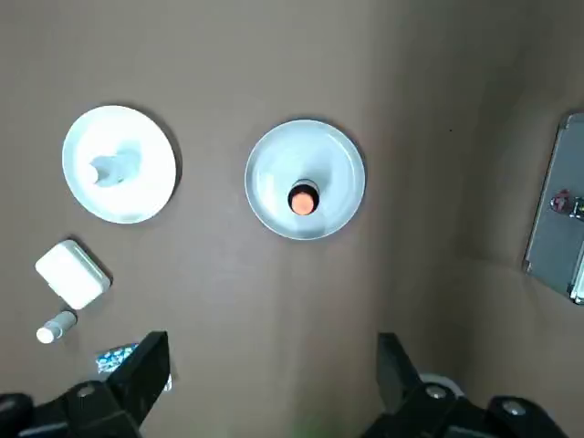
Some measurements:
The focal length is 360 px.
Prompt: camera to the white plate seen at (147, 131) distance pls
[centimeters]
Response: 54.3

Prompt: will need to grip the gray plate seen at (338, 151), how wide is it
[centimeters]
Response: 18.6

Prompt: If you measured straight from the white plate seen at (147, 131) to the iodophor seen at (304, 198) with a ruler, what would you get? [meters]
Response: 0.273

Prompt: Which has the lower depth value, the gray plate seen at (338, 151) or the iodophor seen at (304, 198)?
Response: iodophor

